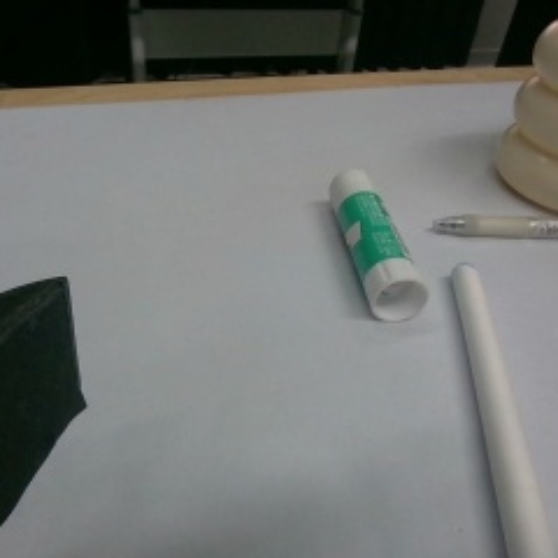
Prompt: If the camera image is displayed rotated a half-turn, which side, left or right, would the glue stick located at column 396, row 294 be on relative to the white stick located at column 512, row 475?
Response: Right

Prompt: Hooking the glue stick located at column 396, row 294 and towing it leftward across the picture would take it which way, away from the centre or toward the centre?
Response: Toward the centre

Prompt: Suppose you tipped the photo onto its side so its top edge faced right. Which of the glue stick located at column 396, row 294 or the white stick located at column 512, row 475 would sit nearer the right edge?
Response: The glue stick

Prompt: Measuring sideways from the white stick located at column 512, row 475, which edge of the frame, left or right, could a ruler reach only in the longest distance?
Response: Left

